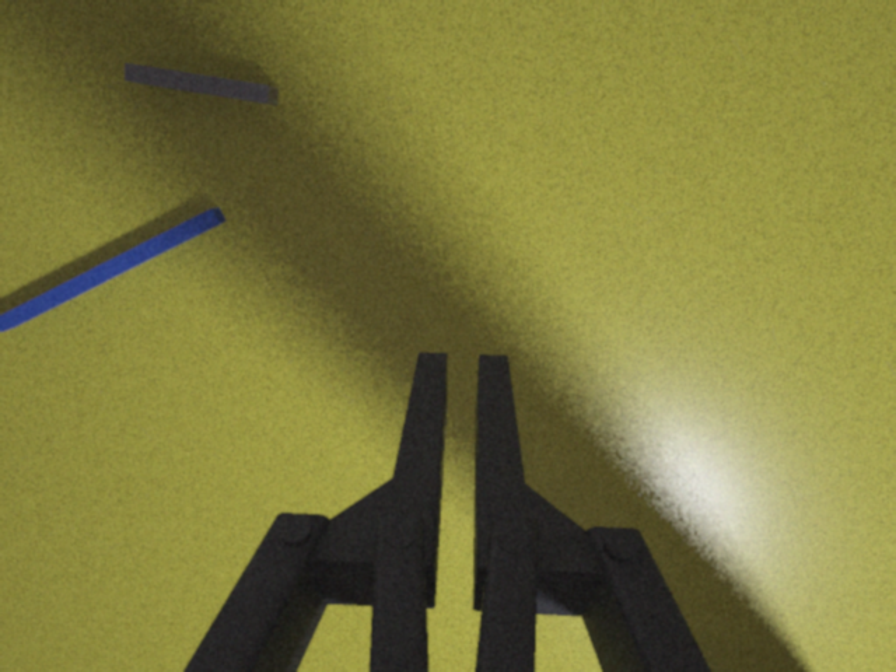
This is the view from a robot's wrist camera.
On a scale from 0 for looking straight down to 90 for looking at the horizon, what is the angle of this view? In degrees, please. 16
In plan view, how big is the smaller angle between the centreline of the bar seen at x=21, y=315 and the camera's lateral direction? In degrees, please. 25
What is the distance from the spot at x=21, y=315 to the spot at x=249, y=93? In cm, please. 20.9
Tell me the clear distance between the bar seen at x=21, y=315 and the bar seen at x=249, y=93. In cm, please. 6.4
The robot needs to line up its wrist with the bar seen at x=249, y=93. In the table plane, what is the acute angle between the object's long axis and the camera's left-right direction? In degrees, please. 9
